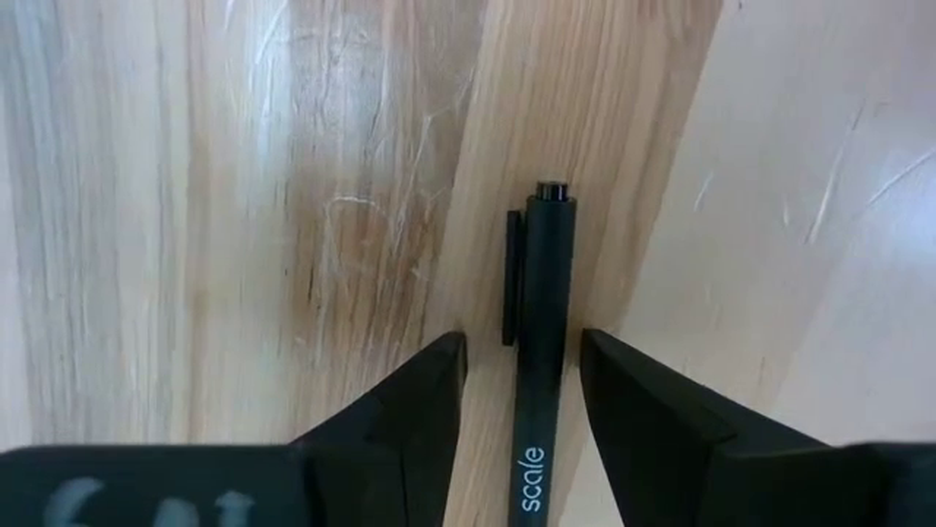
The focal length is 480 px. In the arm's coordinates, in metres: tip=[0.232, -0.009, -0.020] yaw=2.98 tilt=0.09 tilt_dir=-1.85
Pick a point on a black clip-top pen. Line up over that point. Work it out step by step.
Black clip-top pen: at (541, 233)
Where the gripper would land: (516, 351)
Error right in the image ≈ 0.003 m
Error up in the image ≈ 0.030 m
Image right, in the arm's axes = (cos(yaw), sin(yaw)) = (cos(2.98), sin(2.98)) = (-0.987, 0.161)
Image up, in the arm's axes = (-sin(yaw), cos(yaw)) = (-0.161, -0.987)
Move = error right × image right + error up × image up = 0.003 × (-0.987, 0.161) + 0.030 × (-0.161, -0.987) = (-0.008, -0.029) m
New position = tip + move = (0.232, -0.009) + (-0.008, -0.029) = (0.224, -0.038) m
Distance to move = √((-0.008)² + (-0.029)²) = 0.030 m
Lined up before the move (within 0.02 m)? 0.030 ≥ 0.02, so no
